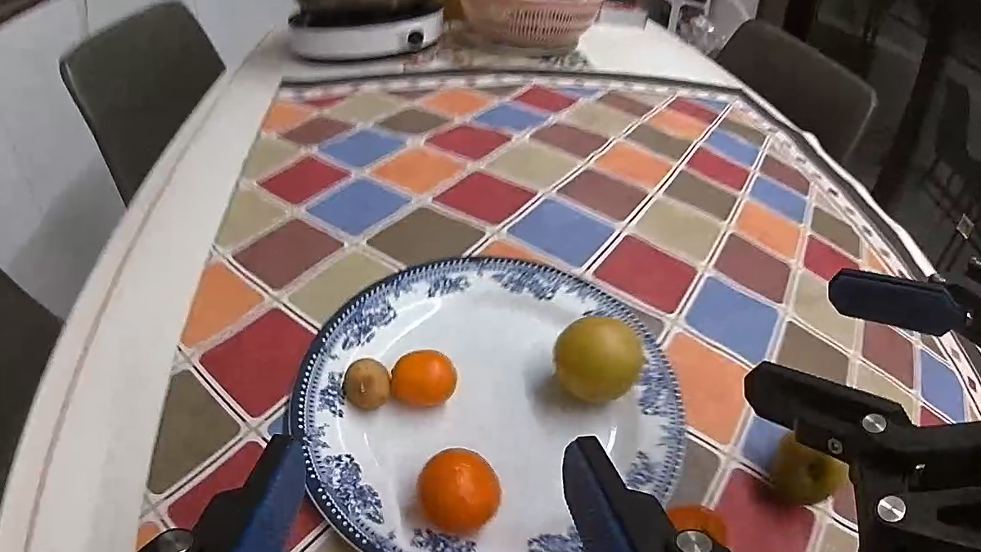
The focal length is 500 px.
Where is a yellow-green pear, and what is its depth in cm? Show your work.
Position in the image: (597, 359)
Edge pixels: (599, 314), (599, 404)
Apparent span = 404 - 314 = 90 px
True span ≈ 4.8 cm
Distance = focal length * true span / apparent span = 500 * 4.8 / 90 = 26.7 cm
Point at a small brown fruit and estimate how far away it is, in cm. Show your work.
Position in the image: (366, 383)
Edge pixels: (366, 358), (366, 410)
Apparent span = 410 - 358 = 52 px
True span ≈ 2.8 cm
Distance = focal length * true span / apparent span = 500 * 2.8 / 52 = 26.9 cm
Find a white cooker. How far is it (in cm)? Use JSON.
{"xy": [357, 42], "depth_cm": 63.3}
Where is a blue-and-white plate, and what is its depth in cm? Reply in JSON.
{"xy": [358, 318], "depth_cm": 30.8}
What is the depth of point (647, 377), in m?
0.275
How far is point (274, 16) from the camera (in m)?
1.571
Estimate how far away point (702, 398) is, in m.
0.275
